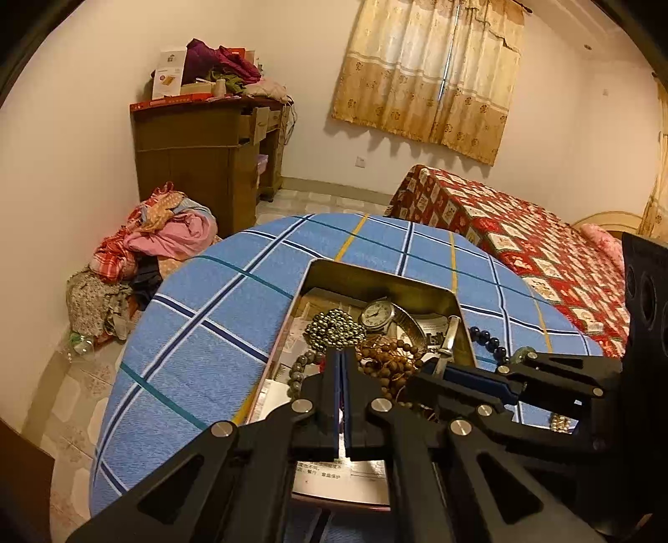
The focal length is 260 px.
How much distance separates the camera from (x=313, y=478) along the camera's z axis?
0.421 ft

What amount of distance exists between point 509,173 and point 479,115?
657mm

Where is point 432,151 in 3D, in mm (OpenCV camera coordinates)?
(825, -1184, 1893)

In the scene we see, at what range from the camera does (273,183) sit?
1.80 m

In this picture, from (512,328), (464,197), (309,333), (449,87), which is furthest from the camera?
(449,87)

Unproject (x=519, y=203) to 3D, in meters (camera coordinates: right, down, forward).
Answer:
(1.070, -0.497, 1.174)

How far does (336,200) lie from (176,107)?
1550mm

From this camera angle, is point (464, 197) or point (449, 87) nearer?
point (464, 197)

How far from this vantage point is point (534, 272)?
455 mm

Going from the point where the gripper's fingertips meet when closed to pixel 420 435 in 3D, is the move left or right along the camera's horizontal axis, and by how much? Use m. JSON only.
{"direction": "right", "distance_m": 0.024}

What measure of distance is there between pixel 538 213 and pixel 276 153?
6.020 feet

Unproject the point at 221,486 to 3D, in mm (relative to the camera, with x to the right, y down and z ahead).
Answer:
(-29, 51, 46)

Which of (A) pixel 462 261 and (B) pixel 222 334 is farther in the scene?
(A) pixel 462 261

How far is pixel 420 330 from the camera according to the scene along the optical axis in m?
0.23

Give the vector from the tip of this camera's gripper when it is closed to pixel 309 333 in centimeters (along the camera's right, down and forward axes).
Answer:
(-2.4, 0.5, 9.2)

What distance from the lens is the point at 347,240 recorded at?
357 mm

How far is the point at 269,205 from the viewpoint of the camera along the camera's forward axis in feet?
6.03

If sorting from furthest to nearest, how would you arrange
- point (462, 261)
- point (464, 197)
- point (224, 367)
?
point (464, 197) > point (462, 261) > point (224, 367)

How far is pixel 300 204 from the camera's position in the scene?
194.2 cm

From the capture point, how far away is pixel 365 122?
171.7cm

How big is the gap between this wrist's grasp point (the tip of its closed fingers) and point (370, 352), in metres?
0.07

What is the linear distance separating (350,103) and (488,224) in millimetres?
1621

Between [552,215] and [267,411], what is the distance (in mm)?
2090

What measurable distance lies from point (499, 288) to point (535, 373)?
27.5 cm

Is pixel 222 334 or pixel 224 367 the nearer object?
pixel 224 367

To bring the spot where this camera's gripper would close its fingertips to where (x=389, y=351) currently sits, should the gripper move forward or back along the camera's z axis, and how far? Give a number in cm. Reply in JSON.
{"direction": "forward", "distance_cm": 6.0}

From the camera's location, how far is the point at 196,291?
0.737 feet
